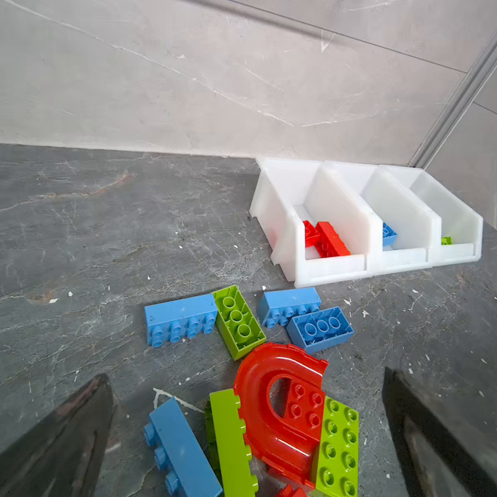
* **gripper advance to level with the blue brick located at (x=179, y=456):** 4 cm
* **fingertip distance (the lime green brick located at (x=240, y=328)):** 18 cm
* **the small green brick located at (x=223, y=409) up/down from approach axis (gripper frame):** 11 cm down
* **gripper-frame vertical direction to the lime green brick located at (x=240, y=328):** down
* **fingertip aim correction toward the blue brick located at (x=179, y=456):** 5 cm left, 11 cm down
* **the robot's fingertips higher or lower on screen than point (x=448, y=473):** higher
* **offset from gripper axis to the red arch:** 2 cm right, 15 cm down
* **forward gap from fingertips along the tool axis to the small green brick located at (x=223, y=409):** 7 cm
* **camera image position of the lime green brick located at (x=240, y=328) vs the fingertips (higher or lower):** higher
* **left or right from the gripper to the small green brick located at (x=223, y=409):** left
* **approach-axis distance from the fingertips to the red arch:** 7 cm
